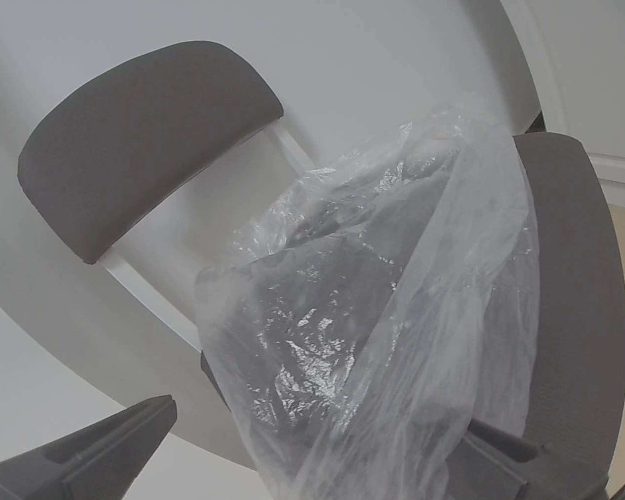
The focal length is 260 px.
[request] How much distance separates the camera from the spot at pixel <235, 151> (inches)?
[reply] 18.5
[request] Where along the depth axis is the spot at pixel <233, 62>, counting from the camera (inches)?
[reply] 14.1
[request] Tell me which of the spot at pixel <183, 257> and the spot at pixel <75, 341> is more distant from the lens.
[reply] spot at pixel <183, 257>
[request] The spot at pixel <309, 141> and the spot at pixel <183, 257>: distance (inches)?
[reply] 13.9
[request] what is distance between the spot at pixel <235, 151> and the spot at pixel <75, 341>
Measure in inches.
[reply] 16.1
[request] How far does the spot at pixel <309, 141> lie from the point of view of this shot (inches)?
[reply] 20.7
[request] How much is the distance from the spot at pixel <238, 482> to the spot at pixel <391, 69> (inches)?
[reply] 36.2
